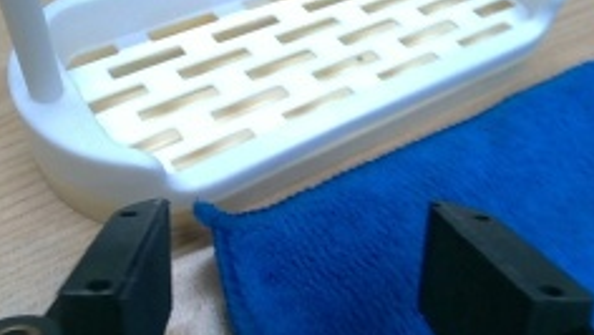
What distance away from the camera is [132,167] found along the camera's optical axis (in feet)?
0.364

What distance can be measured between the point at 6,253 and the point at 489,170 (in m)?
0.123

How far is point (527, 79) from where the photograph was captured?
18.6cm

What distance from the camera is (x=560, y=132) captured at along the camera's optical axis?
0.538 feet

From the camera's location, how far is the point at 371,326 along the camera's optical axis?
0.119 metres

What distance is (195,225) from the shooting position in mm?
130

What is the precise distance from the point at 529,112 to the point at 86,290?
0.140 meters

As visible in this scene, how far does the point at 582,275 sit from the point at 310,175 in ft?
0.233

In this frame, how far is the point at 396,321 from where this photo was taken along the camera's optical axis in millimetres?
121

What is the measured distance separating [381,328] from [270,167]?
44mm

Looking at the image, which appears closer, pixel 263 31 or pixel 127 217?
pixel 127 217

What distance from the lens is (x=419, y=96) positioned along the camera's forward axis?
15.1cm

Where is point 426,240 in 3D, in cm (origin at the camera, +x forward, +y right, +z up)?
(9.8, 2.3, -1.3)

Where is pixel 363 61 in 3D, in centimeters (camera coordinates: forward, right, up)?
(16.0, 1.8, 3.0)

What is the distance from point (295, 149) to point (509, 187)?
0.193 ft

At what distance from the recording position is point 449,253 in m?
0.091

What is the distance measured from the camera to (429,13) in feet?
0.585

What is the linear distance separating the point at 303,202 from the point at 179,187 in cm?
3.2

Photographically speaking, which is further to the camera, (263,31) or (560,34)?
(560,34)

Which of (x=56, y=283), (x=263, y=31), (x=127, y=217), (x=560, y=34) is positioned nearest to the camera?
(x=127, y=217)

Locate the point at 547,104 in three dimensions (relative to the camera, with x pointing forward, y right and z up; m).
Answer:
(0.169, 0.073, 0.018)

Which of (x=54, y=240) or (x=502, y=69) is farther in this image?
(x=502, y=69)

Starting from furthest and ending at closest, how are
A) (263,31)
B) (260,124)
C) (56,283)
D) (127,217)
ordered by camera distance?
1. (263,31)
2. (260,124)
3. (56,283)
4. (127,217)
